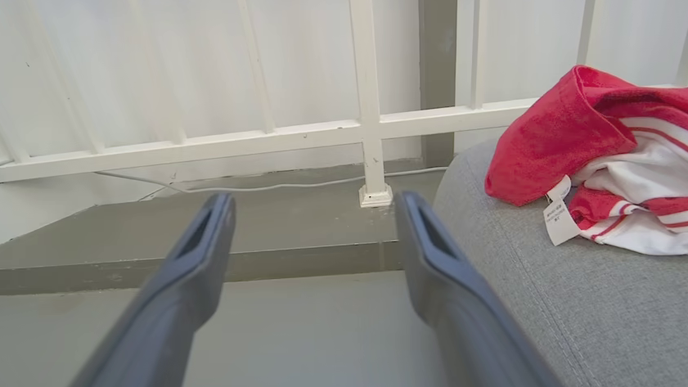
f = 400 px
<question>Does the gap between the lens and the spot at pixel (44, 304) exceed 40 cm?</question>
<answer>yep</answer>
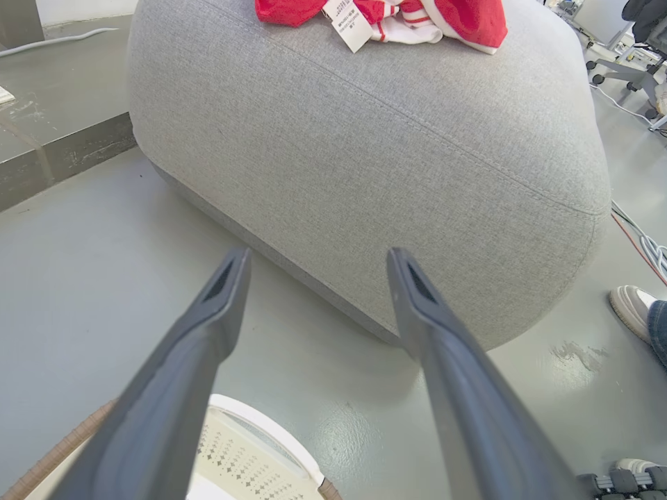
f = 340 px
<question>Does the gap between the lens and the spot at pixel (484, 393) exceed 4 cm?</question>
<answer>yep</answer>
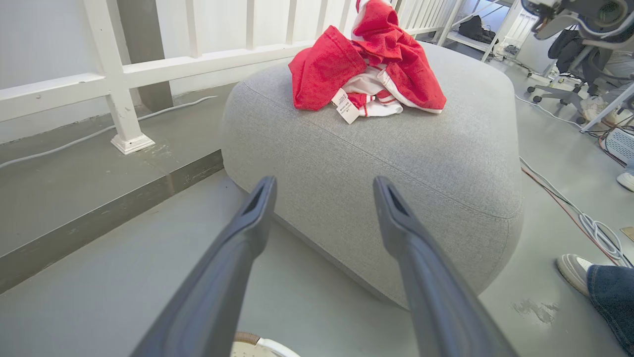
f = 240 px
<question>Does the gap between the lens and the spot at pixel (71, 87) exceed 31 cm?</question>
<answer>yep</answer>
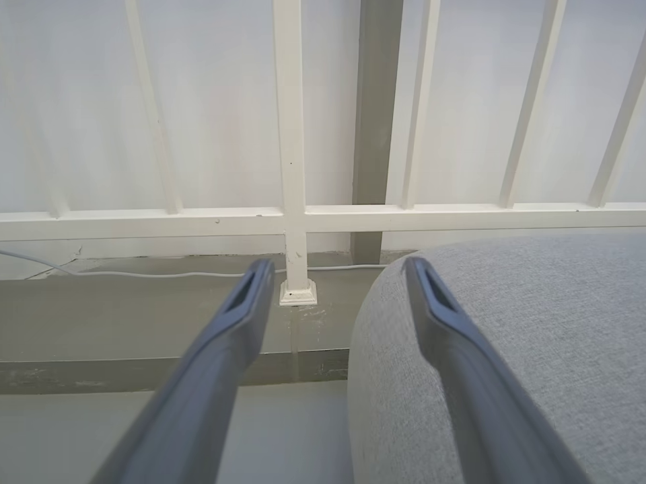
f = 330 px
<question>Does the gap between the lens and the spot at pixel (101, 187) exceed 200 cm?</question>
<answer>nope</answer>
